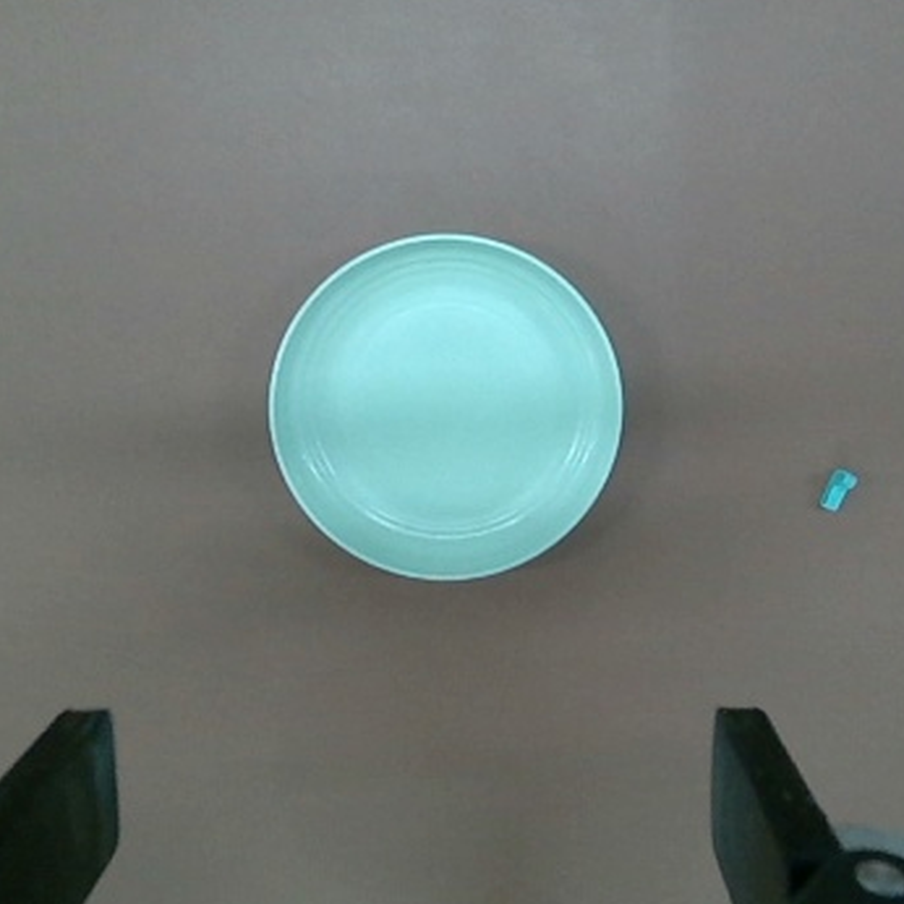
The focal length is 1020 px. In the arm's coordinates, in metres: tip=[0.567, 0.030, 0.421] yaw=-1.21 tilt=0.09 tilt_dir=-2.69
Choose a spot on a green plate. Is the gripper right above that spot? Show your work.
Green plate: pixel (448, 395)
Where the gripper would land: (457, 329)
Gap right in the image: about -0.006 m
Gap up in the image: about -0.039 m
Image right, in the arm's axes = (cos(yaw), sin(yaw)) = (cos(-1.21), sin(-1.21)) = (0.353, -0.936)
Image up, in the arm's axes = (-sin(yaw), cos(yaw)) = (0.936, 0.353)
Move = gap right * image right + gap up * image up = -0.006 * (0.353, -0.936) + (-0.039) * (0.936, 0.353) = (-0.039, -0.008) m
Target = tip + move = (0.567, 0.030) + (-0.039, -0.008) = (0.528, 0.022) m
Distance to move = sqrt((-0.039)^2 + (-0.008)^2) = 0.040 m
Lined up (within 0.02 m)? 0.040 >= 0.02, so no
